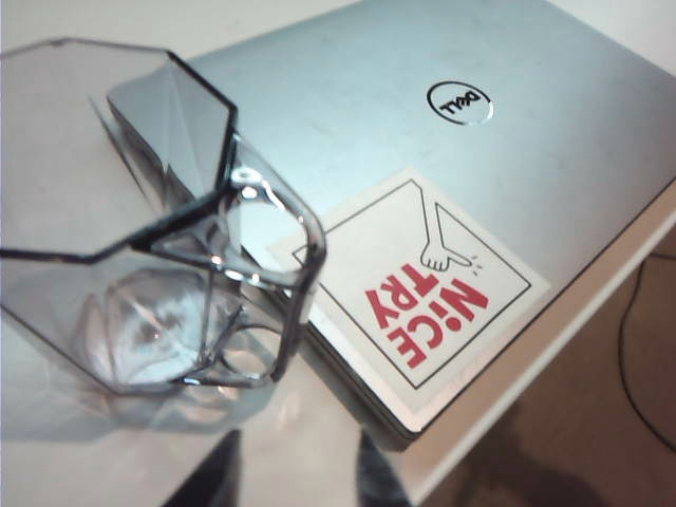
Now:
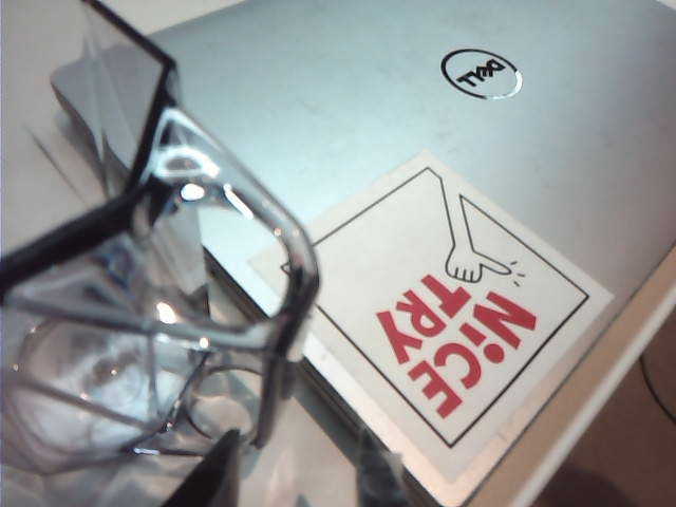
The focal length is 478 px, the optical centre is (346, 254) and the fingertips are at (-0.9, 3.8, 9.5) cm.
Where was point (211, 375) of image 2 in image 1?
[237, 333]
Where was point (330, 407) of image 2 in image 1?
[326, 360]
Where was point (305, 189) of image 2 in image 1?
[313, 193]
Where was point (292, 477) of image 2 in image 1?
[296, 412]
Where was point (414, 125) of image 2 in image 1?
[402, 144]
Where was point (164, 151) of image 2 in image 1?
[233, 166]
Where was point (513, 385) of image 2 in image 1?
[466, 347]
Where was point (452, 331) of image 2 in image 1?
[423, 306]
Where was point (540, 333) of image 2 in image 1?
[490, 311]
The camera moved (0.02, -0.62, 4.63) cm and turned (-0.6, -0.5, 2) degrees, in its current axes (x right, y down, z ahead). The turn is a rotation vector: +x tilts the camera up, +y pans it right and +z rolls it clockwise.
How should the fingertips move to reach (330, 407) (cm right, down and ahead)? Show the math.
In image 1: (326, 360)
Lens distortion: small
With the camera's turn undone = (326, 360) rotated by (0.6, 0.5, -2) degrees = (334, 355)
Shift in y = 355 - 407 = -52 px
Pixels from centre = 355 - 254 = 101 px
Depth = (focal length * move down - pixels from centre * move ahead) / shift = (478 * (-0.62) - 101 * 4.63) / (-52) = (-296.36 - 467.63) / (-52) = -763.99 / (-52) = 14.7 cm
Right of the camera = (x - centre x) * depth / focal length = (330 - 346) * 14.7 / 478 = -0.5 cm
Down from the camera = (y - centre y) * depth / focal length = (407 - 254) * 14.7 / 478 = 4.7 cm
From the fingertips = (right, down, depth) - fingertips = (-0.5, 4.7, 14.7) - (-0.9, 3.8, 9.5) = (0.4, 0.9, 5.2) cm
Would closing now pinch that exact spot? no
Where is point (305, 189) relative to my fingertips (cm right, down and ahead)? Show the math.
In image 1: (313, 193)
Lens distortion: small, but the shift is too small to rely on once the turn is undone
Estimated depth ≈ 18.3 cm
Right of the camera = (x - centre x) * depth / focal length = (305 - 346) * 18.3 / 478 = -1.6 cm
Down from the camera = (y - centre y) * depth / focal length = (189 - 254) * 18.3 / 478 = -2.5 cm
From the fingertips = (right, down, depth) - fingertips = (-1.6, -2.5, 18.3) - (-0.9, 3.8, 9.5) = (-0.7, -6.3, 8.8) cm
Would closing now pinch that exact spot? no
